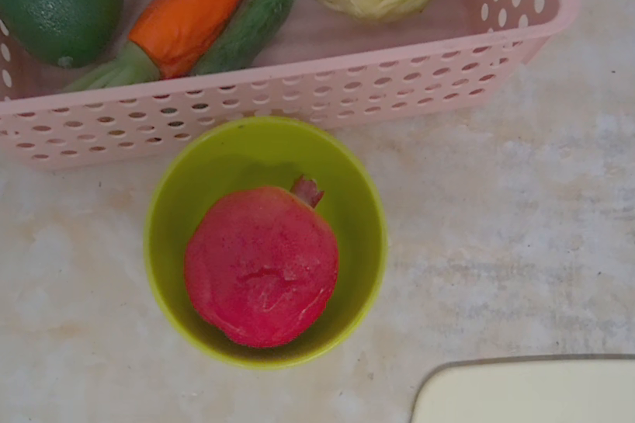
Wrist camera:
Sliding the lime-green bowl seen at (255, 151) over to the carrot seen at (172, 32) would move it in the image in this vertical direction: up.
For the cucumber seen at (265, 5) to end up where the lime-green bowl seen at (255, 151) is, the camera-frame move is 0.3 cm left, 8.0 cm down and 2.9 cm back.
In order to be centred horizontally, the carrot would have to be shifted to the right.
